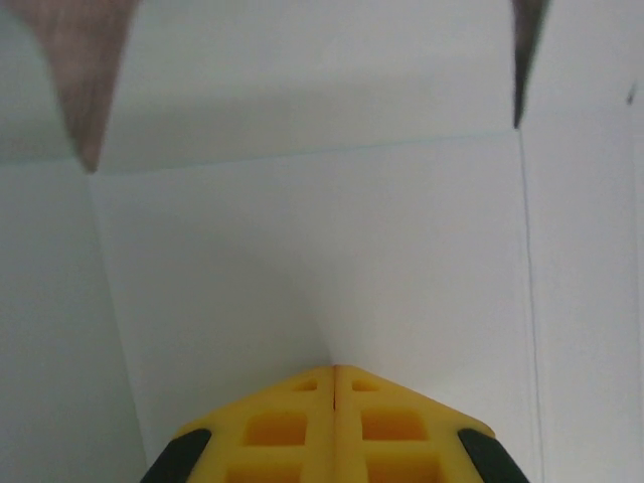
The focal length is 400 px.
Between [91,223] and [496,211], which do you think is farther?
[496,211]

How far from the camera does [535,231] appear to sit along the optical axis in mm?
107

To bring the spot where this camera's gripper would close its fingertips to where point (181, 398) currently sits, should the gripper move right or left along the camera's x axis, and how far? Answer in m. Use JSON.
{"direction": "left", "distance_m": 0.035}

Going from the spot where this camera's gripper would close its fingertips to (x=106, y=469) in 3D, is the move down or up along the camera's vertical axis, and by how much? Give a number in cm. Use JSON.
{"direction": "down", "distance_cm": 1.8}

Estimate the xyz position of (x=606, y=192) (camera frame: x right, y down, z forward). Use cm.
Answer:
(8.0, -1.4, 11.2)

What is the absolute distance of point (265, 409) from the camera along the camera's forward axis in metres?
0.071

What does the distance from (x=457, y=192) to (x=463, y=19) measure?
4.2 centimetres

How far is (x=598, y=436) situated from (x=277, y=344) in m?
0.105

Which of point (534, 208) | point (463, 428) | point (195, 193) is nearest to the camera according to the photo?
point (463, 428)

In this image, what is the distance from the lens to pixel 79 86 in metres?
0.078

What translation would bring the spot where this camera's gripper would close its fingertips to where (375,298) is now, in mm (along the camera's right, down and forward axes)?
(11, -21, 4)

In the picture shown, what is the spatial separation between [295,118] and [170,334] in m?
0.056

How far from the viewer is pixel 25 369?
8.4 cm

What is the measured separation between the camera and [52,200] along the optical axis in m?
0.080

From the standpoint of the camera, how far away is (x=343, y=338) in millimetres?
95

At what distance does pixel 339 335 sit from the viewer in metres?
0.095

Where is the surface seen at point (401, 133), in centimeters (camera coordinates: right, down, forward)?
(1.8, -2.6, 9.4)

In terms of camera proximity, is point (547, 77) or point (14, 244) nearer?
point (14, 244)

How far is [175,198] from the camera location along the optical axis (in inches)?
3.36

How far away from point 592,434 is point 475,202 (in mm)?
83

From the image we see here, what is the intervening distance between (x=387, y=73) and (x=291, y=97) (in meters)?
0.024

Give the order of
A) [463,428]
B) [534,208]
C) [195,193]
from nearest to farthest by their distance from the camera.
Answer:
[463,428], [195,193], [534,208]

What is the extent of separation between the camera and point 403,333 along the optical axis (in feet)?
0.326

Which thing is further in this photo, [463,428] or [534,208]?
[534,208]

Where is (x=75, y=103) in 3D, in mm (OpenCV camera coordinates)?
(-50, -28, 78)

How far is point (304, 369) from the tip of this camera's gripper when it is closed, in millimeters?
8

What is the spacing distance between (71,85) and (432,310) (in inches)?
3.71
